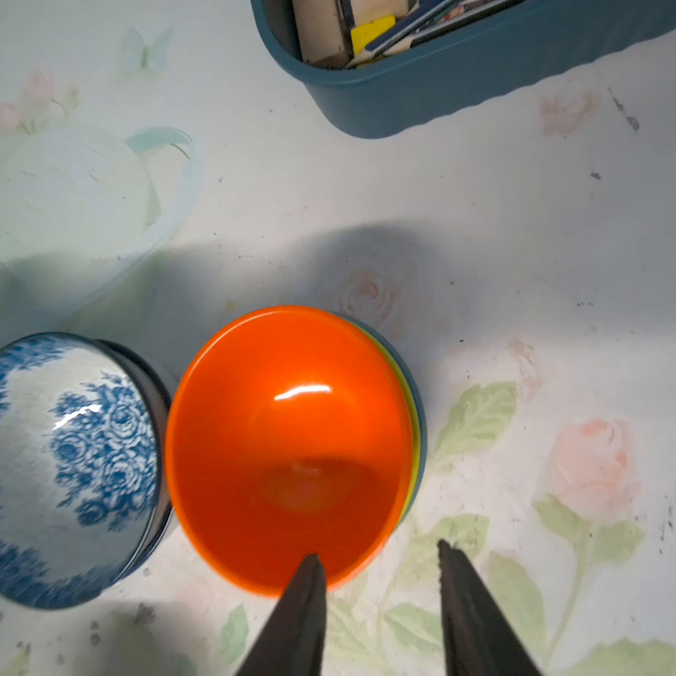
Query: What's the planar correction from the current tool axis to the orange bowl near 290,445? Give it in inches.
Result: left 1.7, down 1.6
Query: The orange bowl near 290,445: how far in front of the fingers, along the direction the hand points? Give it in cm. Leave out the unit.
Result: 9.0
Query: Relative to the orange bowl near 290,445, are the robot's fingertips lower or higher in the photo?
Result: lower
